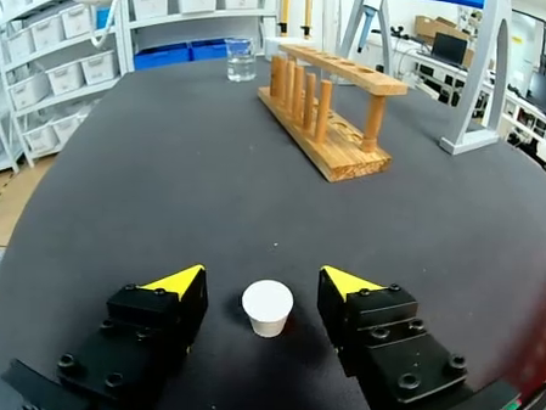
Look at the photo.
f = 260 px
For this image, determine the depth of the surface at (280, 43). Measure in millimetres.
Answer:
539 mm
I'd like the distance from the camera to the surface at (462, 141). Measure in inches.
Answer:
10.3 in
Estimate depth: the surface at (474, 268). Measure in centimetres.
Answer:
13.8 cm
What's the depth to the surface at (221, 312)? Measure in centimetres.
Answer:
12.6 cm
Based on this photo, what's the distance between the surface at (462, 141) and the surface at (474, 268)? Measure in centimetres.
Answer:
20.5 cm
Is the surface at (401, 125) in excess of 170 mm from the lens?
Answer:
Yes
